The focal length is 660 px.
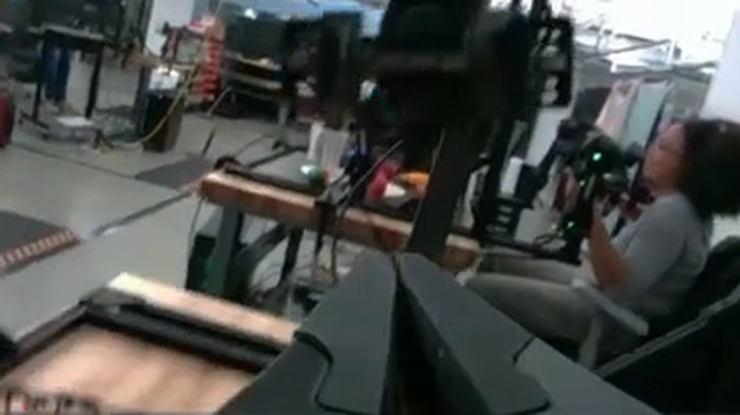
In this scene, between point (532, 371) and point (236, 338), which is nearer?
point (532, 371)

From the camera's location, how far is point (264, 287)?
8.952ft

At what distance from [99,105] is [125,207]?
1680mm

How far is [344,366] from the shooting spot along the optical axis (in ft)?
0.224

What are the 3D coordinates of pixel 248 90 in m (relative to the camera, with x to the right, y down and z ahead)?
(-1.035, -0.987, 5.532)

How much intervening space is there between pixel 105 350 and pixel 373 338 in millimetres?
731

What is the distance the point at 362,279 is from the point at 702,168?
2173 millimetres

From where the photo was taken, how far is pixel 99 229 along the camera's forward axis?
12.437 feet

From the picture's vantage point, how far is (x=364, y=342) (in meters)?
0.075

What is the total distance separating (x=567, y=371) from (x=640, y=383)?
75.1 centimetres

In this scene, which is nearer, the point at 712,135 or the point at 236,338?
the point at 236,338

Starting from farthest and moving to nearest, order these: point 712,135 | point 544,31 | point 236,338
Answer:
point 712,135 → point 236,338 → point 544,31

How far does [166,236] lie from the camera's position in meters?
3.978

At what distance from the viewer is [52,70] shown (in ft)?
17.421

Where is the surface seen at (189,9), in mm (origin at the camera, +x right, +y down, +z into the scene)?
(-1523, -1663, 5415)

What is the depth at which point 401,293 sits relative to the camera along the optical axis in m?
0.092

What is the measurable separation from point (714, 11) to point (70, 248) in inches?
183.30

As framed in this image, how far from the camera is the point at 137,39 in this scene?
5.340 metres

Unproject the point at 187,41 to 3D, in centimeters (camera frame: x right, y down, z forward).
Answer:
(-153.2, -138.2, 540.3)

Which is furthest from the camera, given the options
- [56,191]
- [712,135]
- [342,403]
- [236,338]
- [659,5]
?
[659,5]

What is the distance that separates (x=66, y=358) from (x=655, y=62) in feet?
17.011

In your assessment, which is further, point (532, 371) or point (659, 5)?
point (659, 5)

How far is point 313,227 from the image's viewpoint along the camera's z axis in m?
1.813
